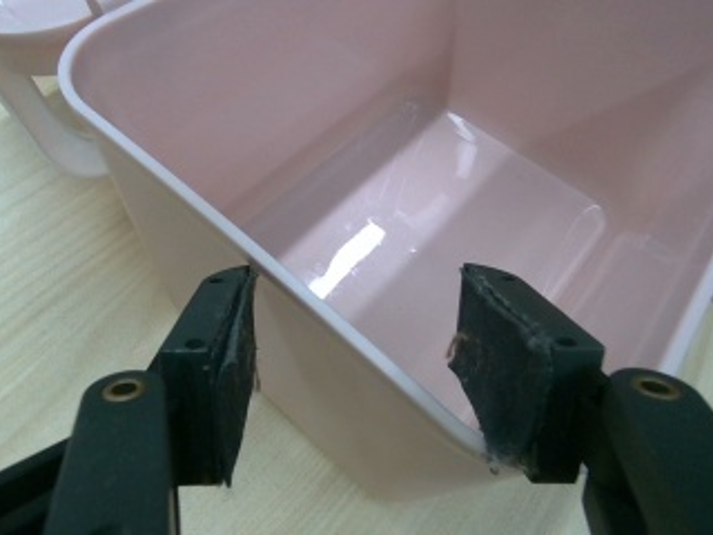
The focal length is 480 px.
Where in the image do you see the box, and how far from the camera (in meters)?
(535, 134), 0.284 meters

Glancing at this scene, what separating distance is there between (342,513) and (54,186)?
0.218 m

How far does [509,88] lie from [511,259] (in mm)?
98

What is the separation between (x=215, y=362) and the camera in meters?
0.068

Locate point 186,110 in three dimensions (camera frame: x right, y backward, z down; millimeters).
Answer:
(-58, -160, -54)

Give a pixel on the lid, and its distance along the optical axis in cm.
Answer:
[14,34], 11.8 cm

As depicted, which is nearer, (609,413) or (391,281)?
(609,413)

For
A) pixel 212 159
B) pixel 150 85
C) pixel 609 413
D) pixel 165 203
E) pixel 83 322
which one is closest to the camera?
pixel 609 413

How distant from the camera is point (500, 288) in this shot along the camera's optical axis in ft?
0.286

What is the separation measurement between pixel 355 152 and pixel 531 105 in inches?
3.94

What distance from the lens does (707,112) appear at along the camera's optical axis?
21.7 centimetres

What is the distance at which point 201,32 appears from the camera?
14.3cm

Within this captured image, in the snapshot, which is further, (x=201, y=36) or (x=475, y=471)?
(x=201, y=36)

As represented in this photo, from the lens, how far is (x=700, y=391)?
24.1 cm

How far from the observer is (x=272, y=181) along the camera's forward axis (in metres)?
0.237

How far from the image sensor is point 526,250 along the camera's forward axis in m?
0.264

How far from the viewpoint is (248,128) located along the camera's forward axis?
0.195 meters

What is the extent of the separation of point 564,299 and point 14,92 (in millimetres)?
256

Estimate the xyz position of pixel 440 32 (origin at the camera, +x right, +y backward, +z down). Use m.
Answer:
(0.046, -0.273, -0.132)
